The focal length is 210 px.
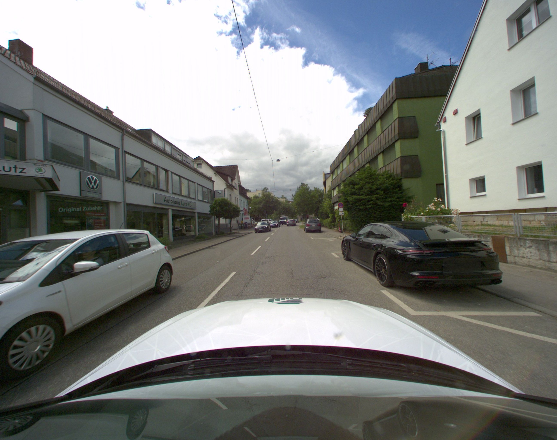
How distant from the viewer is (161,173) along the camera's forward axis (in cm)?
1802

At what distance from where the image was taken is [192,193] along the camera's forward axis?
2335 centimetres

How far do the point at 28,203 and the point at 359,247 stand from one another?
12.6 meters

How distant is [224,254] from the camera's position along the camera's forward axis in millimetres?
9850

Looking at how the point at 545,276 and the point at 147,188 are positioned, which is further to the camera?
the point at 147,188

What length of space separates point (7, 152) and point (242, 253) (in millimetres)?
9746

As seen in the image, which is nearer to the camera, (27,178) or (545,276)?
(545,276)

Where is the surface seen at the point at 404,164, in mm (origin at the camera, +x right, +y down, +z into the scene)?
(8724, -3831, 14871)

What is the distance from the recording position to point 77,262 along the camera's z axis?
2919mm

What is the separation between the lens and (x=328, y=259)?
7.56 m

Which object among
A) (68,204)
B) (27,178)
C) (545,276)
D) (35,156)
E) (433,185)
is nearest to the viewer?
(545,276)

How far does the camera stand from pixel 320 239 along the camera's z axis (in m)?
14.7

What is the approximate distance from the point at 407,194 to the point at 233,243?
12.8 meters

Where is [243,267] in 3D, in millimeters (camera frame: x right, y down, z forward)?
(-1261, 1551, 6694)

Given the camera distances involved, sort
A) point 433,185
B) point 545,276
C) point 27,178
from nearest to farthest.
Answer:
point 545,276 → point 27,178 → point 433,185

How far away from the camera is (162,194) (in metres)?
16.9

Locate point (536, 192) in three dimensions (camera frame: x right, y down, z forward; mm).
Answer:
(8865, -910, 7260)

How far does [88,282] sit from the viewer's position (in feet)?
9.61

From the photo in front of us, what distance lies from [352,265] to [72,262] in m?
6.31

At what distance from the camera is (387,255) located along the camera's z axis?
437cm

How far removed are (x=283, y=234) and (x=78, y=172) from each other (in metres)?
14.5

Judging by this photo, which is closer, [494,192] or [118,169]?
[494,192]

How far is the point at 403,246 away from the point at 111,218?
15145 millimetres
